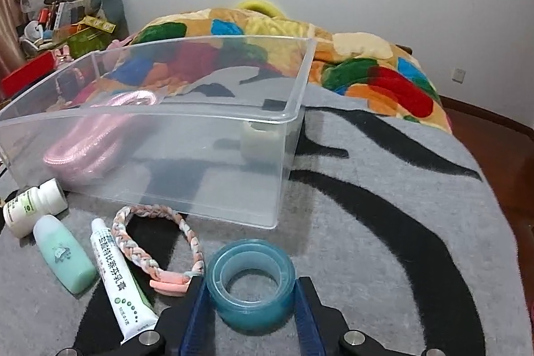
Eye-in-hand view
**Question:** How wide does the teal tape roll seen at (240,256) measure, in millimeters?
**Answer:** It's about 37 millimeters across.

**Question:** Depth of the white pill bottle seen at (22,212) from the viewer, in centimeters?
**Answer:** Its depth is about 14.8 centimeters.

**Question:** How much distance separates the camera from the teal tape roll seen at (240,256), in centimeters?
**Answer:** The depth is 12.9 centimeters.

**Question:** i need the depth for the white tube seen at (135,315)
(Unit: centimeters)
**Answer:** Approximately 11.3 centimeters.

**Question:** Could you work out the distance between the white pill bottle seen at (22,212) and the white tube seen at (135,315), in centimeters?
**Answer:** Straight line: 12.3 centimeters.

